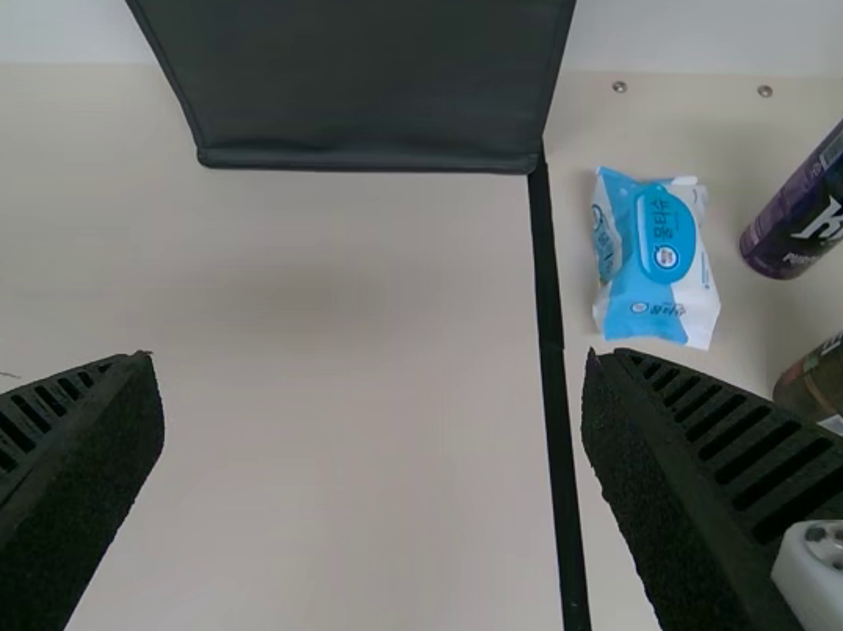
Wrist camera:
**Which vertical line of a 3x3 composition grid lies closer to the blue-and-white wipes pack: right or left?**
Right.

**If you counted objects on each side of the photo's vertical midline, which side's count, left or right, would leave out the blue-and-white wipes pack?**
Left.

